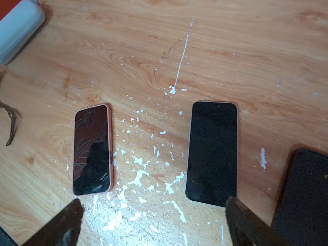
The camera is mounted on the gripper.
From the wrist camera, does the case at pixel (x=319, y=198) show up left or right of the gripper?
Right.
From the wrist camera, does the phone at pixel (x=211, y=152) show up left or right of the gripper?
Right.
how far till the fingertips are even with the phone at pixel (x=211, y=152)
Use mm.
Roughly 122 millimeters.
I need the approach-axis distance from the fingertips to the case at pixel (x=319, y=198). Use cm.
Roughly 6.8 centimeters.
